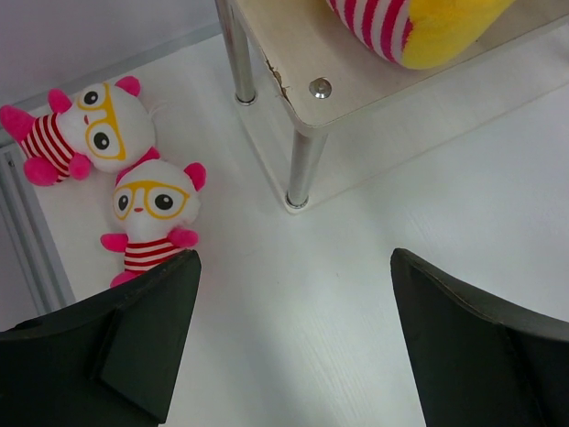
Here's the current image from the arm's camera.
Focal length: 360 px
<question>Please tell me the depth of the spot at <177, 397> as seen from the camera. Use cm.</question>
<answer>48.7 cm</answer>
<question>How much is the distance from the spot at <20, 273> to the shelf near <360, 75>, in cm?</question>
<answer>56.6 cm</answer>
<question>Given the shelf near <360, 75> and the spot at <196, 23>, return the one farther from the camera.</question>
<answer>the spot at <196, 23></answer>
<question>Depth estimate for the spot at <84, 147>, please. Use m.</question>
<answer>0.477 m</answer>
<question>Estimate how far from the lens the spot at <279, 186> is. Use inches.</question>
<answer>18.7 in</answer>
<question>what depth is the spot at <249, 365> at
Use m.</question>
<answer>0.495 m</answer>
